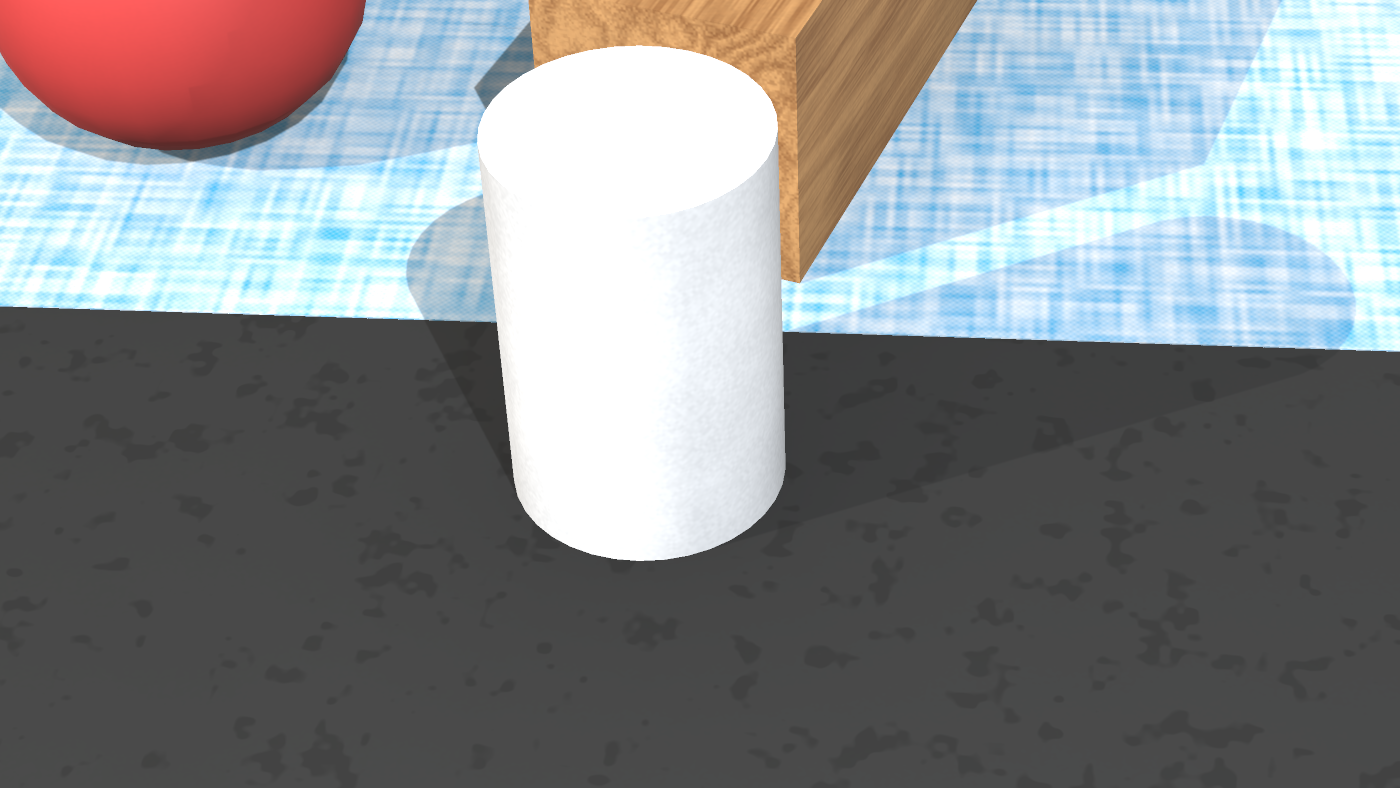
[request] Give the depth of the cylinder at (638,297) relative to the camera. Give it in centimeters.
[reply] 34.4 centimeters
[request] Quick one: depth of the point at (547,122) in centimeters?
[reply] 35.2 centimeters
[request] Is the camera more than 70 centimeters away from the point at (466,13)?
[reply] No
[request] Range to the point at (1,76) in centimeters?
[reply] 47.0 centimeters
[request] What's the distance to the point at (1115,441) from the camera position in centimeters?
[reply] 38.9 centimeters
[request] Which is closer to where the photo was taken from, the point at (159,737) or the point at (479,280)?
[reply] The point at (159,737)
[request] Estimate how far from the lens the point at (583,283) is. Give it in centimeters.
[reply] 34.4 centimeters
